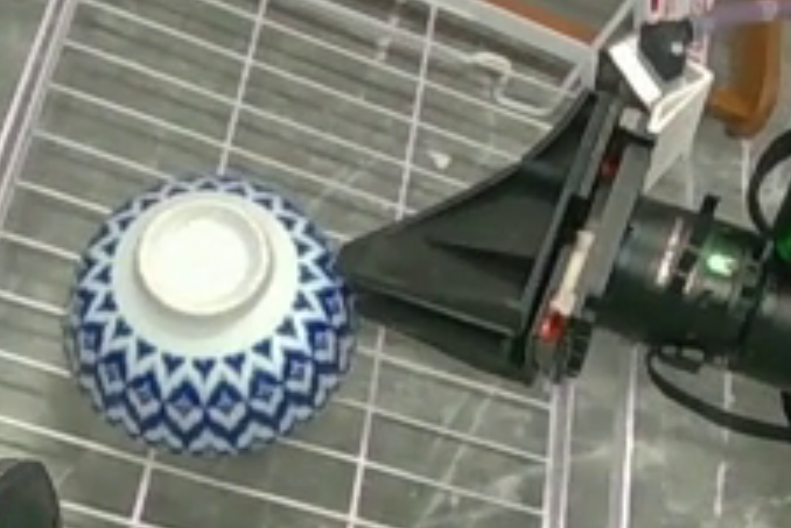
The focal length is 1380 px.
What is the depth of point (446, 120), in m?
0.732
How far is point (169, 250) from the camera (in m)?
0.514
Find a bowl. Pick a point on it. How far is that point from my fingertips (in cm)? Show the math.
Where the fingertips would meet: pixel (445, 496), depth ~ 14.9 cm
Bowl: pixel (208, 323), depth ~ 50.4 cm
Forward = object depth - fingertip depth = 50.4 - 14.9 = 35.5 cm
Right of the fingertips ~ -8.4 cm
Down from the fingertips ~ -1.9 cm
Straight-line distance = sqrt(forward**2 + right**2 + down**2) = sqrt(35.5**2 + (-8.4)**2 + (-1.9)**2) = 36.5 cm
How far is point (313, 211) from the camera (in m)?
0.676
